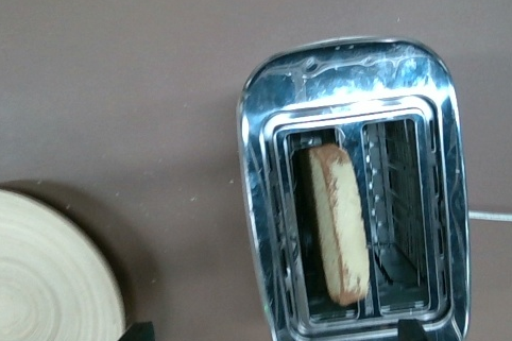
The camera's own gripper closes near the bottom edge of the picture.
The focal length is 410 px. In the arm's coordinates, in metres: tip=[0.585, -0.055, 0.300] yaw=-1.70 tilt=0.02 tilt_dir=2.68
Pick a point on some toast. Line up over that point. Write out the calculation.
Toast: at (338, 224)
Spot straight below the gripper: (288, 238)
Gap right in the image ≈ 0.032 m
Gap up in the image ≈ 0.018 m
Image right, in the arm's axes = (cos(yaw), sin(yaw)) = (cos(-1.70), sin(-1.70)) = (-0.129, -0.992)
Image up, in the arm's axes = (-sin(yaw), cos(yaw)) = (0.992, -0.129)
Move = gap right × image right + gap up × image up = 0.032 × (-0.129, -0.992) + 0.018 × (0.992, -0.129) = (0.014, -0.034) m
Goal = tip + move = (0.585, -0.055) + (0.014, -0.034) = (0.599, -0.089) m
Length of the move = √(0.014² + (-0.034)²) = 0.037 m
Already lined up (within 0.02 m)? 0.037 ≥ 0.02, so no
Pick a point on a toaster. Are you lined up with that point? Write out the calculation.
Toaster: at (350, 81)
Spot straight below the gripper: (288, 238)
Gap right in the image ≈ 0.043 m
Gap up in the image ≈ 0.107 m
Image right, in the arm's axes = (cos(yaw), sin(yaw)) = (cos(-1.70), sin(-1.70)) = (-0.129, -0.992)
Image up, in the arm's axes = (-sin(yaw), cos(yaw)) = (0.992, -0.129)
Move = gap right × image right + gap up × image up = 0.043 × (-0.129, -0.992) + 0.107 × (0.992, -0.129) = (0.101, -0.056) m
Goal = tip + move = (0.585, -0.055) + (0.101, -0.056) = (0.686, -0.111) m
Length of the move = √(0.101² + (-0.056)²) = 0.115 m
Lined up (within 0.02 m)? 0.115 ≥ 0.02, so no
